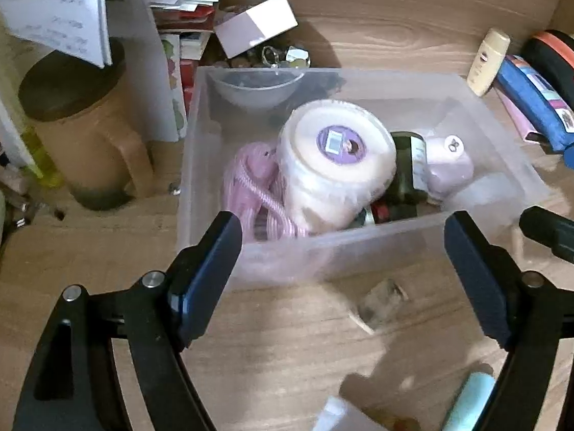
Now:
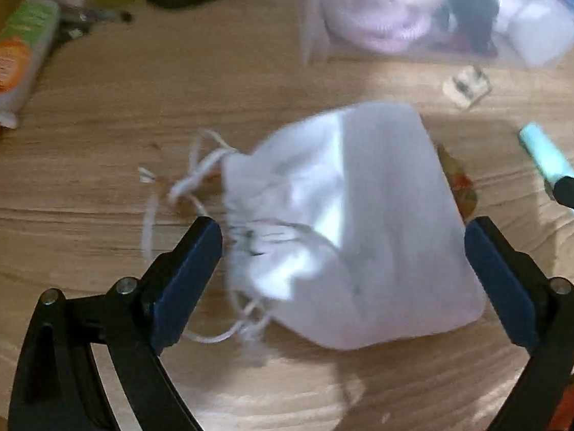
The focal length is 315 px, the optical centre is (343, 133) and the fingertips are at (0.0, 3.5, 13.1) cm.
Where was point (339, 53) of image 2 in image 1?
[241, 287]
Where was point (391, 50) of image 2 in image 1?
[295, 278]
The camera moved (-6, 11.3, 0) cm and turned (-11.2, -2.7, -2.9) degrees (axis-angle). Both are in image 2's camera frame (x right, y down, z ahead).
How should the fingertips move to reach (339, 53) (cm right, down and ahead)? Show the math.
Match in image 1: (241, 287)
Lens distortion: too large to triangulate
Depth ≈ 20.1 cm
Right of the camera = (x - centre x) * depth / focal length = (339 - 343) * 20.1 / 315 = -0.3 cm
Down from the camera = (y - centre y) * depth / focal length = (53 - 133) * 20.1 / 315 = -5.1 cm
Offset = (right, down, depth) - fingertips = (-0.3, -5.1, 20.1) - (0.0, 3.5, 13.1) = (-0.3, -8.6, 7.0) cm
Between the fingers? no
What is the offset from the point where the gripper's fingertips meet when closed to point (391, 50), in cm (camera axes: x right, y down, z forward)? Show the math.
Match in image 1: (295, 278)
Lens distortion: too large to triangulate
Depth ≈ 20.8 cm
Right of the camera ≈ 3.3 cm
Down from the camera ≈ -5.7 cm
Offset = (right, down, depth) - fingertips = (3.3, -5.7, 20.8) - (0.0, 3.5, 13.1) = (3.3, -9.2, 7.7) cm
Between the fingers? no
